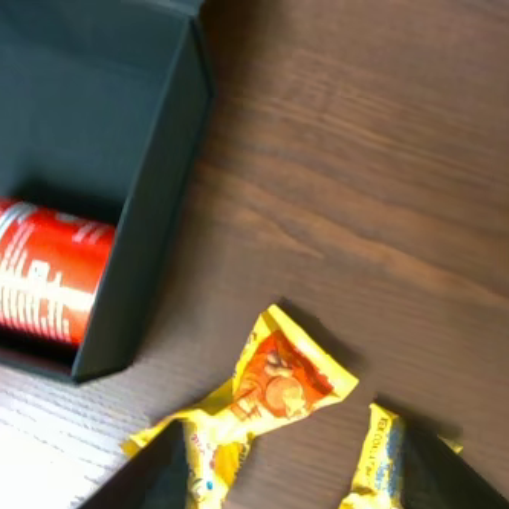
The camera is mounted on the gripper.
To keep the part of the container near [162, 199] in the shot while discarding one half, left or right, which half goes?

right

If this photo were printed and then turned round through a full circle, which side would the container near [162, 199] be on, right or left?

left

